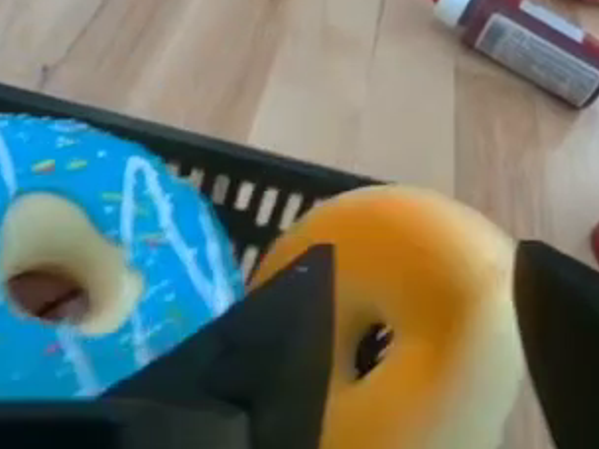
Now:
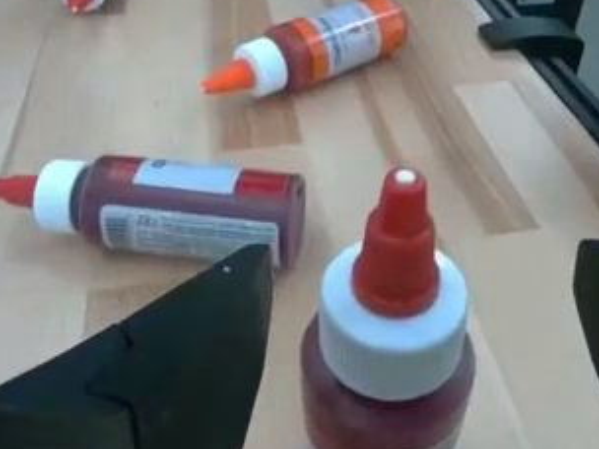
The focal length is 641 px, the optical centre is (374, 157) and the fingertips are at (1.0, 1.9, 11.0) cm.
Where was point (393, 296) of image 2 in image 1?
out of view
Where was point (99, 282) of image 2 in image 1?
[461, 64]
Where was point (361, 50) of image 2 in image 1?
out of view
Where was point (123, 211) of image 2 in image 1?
[507, 22]
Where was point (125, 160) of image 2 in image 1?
out of view
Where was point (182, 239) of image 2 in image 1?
[534, 57]
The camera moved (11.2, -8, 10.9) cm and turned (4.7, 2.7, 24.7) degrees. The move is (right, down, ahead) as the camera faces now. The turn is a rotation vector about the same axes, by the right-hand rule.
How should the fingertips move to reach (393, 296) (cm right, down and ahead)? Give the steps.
Same point in image 1: out of view, so can't triangulate
Estimated depth ≈ 10.7 cm
Right of the camera = (x − centre x) × depth / focal length = (393 − 374) × 10.7 / 641 = 0.3 cm
Down from the camera = (y − centre y) × depth / focal length = (296 − 157) × 10.7 / 641 = 2.3 cm
From the fingertips = (right, down, depth) − fingertips = (0.3, 2.3, 10.7) − (1.0, 1.9, 11.0) = (-0.7, 0.4, -0.3) cm
Between the fingers? yes
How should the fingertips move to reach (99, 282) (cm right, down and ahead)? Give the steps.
Same point in image 1: (461, 64)
Lens distortion: small
Without the rotation = (461, 64) rotated by (-4.7, -2.7, -24.7) degrees = (396, 95)
Disparity in x = 396 − 99 = 297 px
Pixels from centre = 396 − 374 = 22 px
Depth = (focal length × move right − pixels from centre × move ahead) / disparity = (641 × 11.2 − 22 × 10.9) / 297 = (7179.2 − 239.8) / 297 = 6939.4 / 297 = 23.4 cm
Right of the camera = (x − centre x) × depth / focal length = (99 − 374) × 23.4 / 641 = -10.0 cm
Down from the camera = (y − centre y) × depth / focal length = (282 − 157) × 23.4 / 641 = 4.6 cm
From the fingertips = (right, down, depth) − fingertips = (-10.0, 4.6, 23.4) − (1.0, 1.9, 11.0) = (-11.0, 2.7, 12.4) cm
Between the fingers? no
